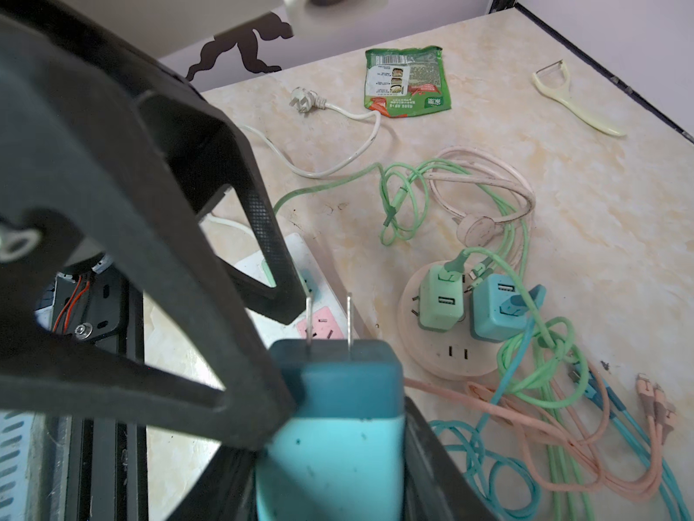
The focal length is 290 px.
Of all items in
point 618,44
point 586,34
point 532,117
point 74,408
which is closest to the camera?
point 74,408

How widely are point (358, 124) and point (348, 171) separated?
8.6 cm

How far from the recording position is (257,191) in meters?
0.118

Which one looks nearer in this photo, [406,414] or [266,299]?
[406,414]

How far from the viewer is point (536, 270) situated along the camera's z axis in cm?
32.6

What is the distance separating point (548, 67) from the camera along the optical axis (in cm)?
46.7

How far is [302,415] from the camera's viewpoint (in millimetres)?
78

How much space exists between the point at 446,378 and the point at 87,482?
1.043 ft

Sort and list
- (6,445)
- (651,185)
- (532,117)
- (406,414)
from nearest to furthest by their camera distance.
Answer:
(406,414), (6,445), (651,185), (532,117)

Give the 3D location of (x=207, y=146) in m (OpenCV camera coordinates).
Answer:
(-0.057, -0.044, 0.114)

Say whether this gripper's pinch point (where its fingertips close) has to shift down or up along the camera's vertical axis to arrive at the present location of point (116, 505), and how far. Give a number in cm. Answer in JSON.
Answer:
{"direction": "down", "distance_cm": 14.0}

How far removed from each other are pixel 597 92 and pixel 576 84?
0.031 meters

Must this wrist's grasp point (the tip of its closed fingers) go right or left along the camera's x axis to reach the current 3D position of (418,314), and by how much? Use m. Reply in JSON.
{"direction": "right", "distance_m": 0.071}

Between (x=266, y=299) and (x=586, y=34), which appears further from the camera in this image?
(x=586, y=34)

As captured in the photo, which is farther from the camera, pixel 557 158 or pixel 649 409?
pixel 557 158

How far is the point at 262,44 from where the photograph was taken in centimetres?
50.3

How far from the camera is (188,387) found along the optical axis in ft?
0.222

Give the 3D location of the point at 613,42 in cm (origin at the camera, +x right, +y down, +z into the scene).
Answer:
(41.9, -32.2, 47.4)

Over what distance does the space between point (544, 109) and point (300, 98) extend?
13.96 inches

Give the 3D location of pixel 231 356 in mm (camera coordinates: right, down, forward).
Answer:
(-25, 19, 62)

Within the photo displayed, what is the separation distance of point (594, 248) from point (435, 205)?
172mm

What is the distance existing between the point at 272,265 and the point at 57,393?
0.077 meters

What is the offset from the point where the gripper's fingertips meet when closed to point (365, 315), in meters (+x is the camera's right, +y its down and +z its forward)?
(0.025, 0.006, 0.208)

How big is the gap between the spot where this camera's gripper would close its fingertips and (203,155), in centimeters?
10.3

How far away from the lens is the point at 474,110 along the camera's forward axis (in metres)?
0.433

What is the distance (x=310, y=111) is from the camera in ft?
1.425

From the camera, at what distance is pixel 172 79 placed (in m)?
0.091
